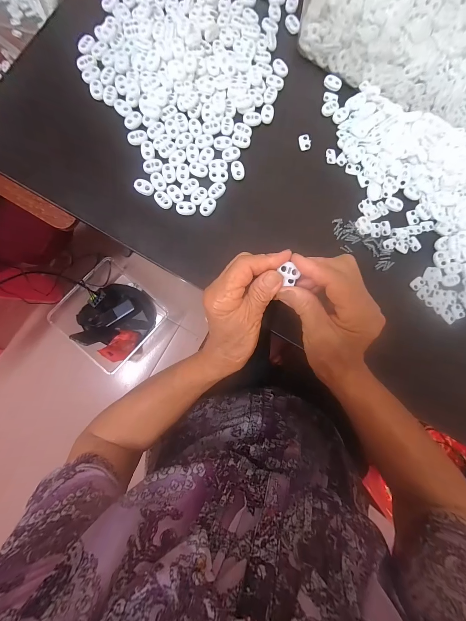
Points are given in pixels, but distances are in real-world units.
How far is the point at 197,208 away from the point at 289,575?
34.3 cm

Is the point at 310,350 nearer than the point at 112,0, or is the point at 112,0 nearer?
the point at 310,350

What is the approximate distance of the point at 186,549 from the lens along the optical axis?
7.24 inches

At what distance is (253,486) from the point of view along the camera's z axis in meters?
0.255

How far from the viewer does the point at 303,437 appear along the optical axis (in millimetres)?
347

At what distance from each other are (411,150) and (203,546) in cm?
45.2

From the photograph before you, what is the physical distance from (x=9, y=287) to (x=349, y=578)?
93.3 centimetres

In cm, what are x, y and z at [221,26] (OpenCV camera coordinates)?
(-1.4, -34.8, 31.0)

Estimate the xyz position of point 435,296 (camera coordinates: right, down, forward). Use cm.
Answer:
(25.2, -1.7, 31.5)

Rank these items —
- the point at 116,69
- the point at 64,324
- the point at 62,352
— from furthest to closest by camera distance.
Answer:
the point at 62,352 > the point at 64,324 > the point at 116,69

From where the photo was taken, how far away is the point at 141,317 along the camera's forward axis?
3.292 feet

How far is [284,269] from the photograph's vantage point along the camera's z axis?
231 mm

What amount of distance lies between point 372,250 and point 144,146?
299mm

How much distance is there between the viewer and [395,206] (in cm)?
31.3

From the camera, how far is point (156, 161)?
11.54 inches

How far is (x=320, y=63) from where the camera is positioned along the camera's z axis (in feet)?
1.049

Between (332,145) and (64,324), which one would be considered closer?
(332,145)

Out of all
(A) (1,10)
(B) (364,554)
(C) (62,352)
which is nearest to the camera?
(B) (364,554)

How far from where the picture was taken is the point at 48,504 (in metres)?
0.217

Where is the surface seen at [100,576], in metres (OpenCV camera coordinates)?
(-0.088, 0.178, 0.169)

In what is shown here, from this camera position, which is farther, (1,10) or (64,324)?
(64,324)

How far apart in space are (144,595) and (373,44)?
0.563 m

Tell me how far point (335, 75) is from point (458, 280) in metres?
0.300
